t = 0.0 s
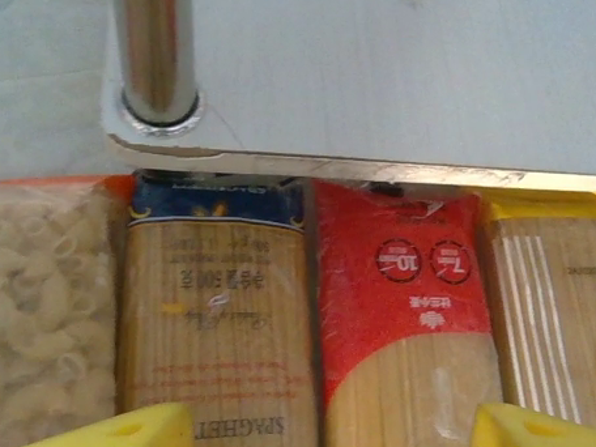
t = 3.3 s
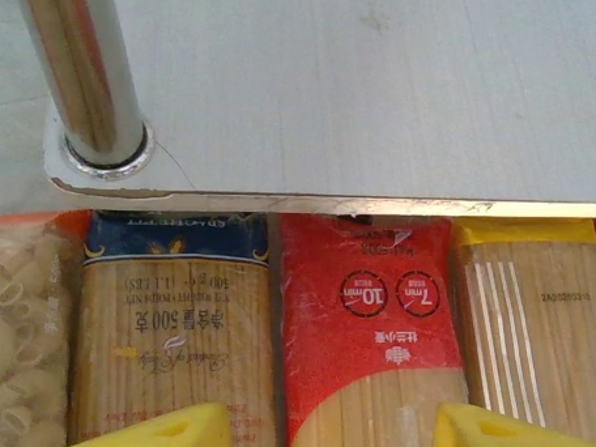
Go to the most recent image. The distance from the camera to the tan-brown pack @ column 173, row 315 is 8.0 in.
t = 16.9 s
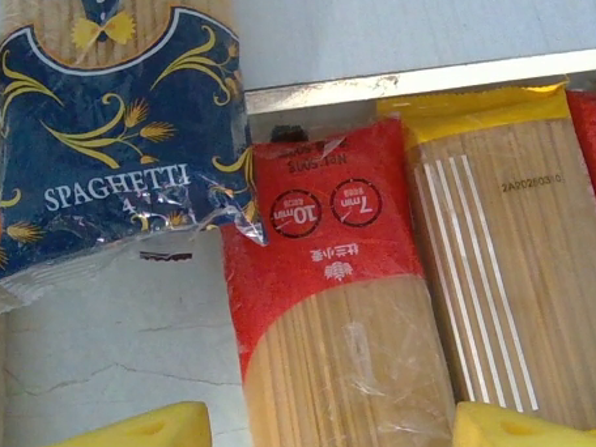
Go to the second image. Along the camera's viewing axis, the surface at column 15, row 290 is 7.5 in out.
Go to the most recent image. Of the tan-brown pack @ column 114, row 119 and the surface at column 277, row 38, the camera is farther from the surface at column 277, row 38.
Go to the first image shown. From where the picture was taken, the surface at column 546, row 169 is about 8.6 in away.
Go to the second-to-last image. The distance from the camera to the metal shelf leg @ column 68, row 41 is 5.4 in.
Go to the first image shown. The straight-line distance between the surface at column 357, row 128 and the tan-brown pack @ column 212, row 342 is 4.0 in.
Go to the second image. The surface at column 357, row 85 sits 8.5 in from the camera.
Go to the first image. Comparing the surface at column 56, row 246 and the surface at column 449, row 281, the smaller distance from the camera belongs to the surface at column 56, row 246.
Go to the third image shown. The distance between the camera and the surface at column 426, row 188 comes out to 8.8 in.
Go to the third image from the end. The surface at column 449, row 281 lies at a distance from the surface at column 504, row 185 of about 2.0 in.
